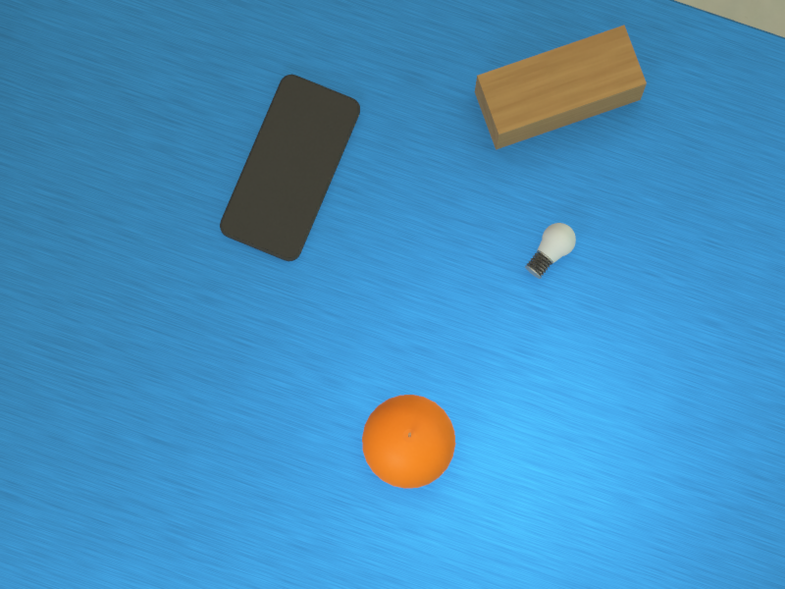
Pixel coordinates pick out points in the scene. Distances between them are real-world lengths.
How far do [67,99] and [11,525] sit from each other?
0.353 metres

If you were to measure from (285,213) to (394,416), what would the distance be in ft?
0.669

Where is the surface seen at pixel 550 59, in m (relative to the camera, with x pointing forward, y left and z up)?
(2.705, -0.128, 0.190)

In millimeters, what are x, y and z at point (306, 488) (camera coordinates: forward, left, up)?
(2700, 69, -156)

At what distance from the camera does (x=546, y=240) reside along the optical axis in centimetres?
271.5

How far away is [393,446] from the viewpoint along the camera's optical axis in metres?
2.639

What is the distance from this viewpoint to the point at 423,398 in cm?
266.5

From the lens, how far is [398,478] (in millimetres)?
2651

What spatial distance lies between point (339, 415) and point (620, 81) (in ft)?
1.157

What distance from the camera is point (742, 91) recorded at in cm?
276.1

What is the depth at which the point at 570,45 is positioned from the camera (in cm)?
270.7

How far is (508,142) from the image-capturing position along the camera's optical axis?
2.741 metres

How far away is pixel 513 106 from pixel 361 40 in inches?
5.97

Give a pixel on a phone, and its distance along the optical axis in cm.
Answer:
(289, 168), 273.7 cm

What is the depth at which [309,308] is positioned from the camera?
2726mm
